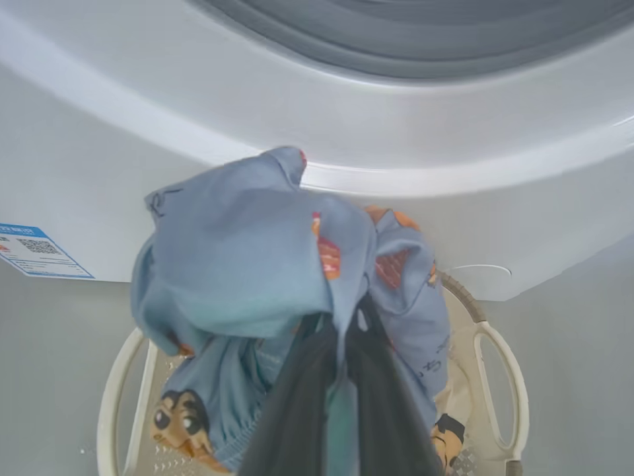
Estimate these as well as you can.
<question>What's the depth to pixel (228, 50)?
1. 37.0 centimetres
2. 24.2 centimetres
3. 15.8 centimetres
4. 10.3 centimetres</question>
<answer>3. 15.8 centimetres</answer>
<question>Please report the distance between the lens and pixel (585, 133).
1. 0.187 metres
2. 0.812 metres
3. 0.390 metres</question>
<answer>1. 0.187 metres</answer>
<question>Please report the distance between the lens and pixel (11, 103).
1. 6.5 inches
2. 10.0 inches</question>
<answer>1. 6.5 inches</answer>
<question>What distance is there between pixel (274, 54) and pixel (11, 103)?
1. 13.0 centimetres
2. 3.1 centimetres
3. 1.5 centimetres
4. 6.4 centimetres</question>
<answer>1. 13.0 centimetres</answer>
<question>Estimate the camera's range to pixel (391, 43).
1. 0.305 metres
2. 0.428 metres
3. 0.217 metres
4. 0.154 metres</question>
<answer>4. 0.154 metres</answer>
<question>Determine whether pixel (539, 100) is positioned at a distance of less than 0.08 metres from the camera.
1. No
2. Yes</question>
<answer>1. No</answer>
